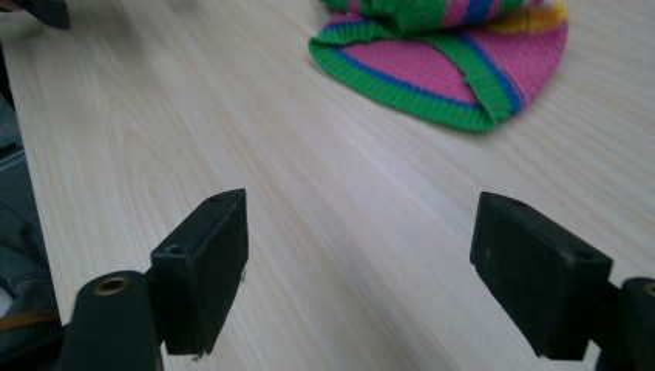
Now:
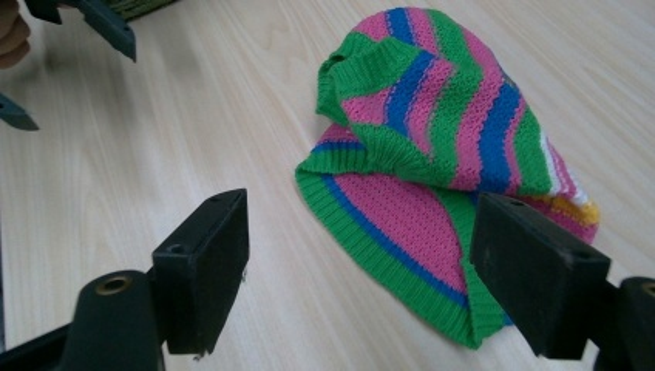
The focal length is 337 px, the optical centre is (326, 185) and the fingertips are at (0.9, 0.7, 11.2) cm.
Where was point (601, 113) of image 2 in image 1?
out of view
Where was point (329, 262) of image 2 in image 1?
[349, 104]
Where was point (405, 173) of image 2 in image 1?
[405, 20]
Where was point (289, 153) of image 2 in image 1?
[298, 42]
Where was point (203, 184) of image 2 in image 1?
[222, 75]
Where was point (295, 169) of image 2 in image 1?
[307, 45]
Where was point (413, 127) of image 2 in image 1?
out of view
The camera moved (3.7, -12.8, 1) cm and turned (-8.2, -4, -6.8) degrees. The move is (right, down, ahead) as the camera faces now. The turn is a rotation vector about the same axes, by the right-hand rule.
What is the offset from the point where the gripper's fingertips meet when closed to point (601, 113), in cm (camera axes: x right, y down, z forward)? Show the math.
Match in image 1: out of view, so can't triangulate
Estimated depth ≈ 21.7 cm
Right of the camera ≈ 17.9 cm
Down from the camera ≈ -4.7 cm
From the fingertips = (right, down, depth) - fingertips = (17.9, -4.7, 21.7) - (0.9, 0.7, 11.2) = (17.0, -5.4, 10.5) cm
Is that point where the fingertips would close? no
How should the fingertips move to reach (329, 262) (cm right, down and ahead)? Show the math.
Match in image 1: (349, 104)
Lens distortion: small
Without the rotation = (349, 104) rotated by (8.2, 4, 6.8) degrees = (387, 55)
Disparity in y = 55 - 262 = -207 px
Pixels from centre = 55 - 185 = -130 px
Depth = (focal length × move down - pixels from centre × move ahead) / disparity = (337 × (-12.8) - (-130) × 1) / (-207) = (-4313.6 - (-130)) / (-207) = -4183.6 / (-207) = 20.2 cm
Right of the camera = (x - centre x) × depth / focal length = (329 - 326) × 20.2 / 337 = 0.2 cm
Down from the camera = (y - centre y) × depth / focal length = (262 - 185) × 20.2 / 337 = 4.6 cm
From the fingertips = (right, down, depth) - fingertips = (0.2, 4.6, 20.2) - (0.9, 0.7, 11.2) = (-0.7, 3.9, 9.0) cm
Is that point where the fingertips would close? no
